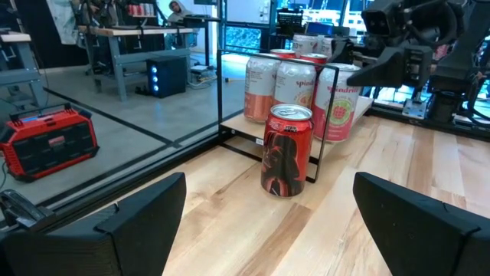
Operator: Is the red can seen at (288, 135) to the left of the robot's fingers?
(1) Yes
(2) No
Robot: (2) No
Operator: Say whether the white Spindrift can seen at (262, 66) appears up or down from the red can seen at (288, 135) in the image.
(1) up
(2) down
Robot: (1) up
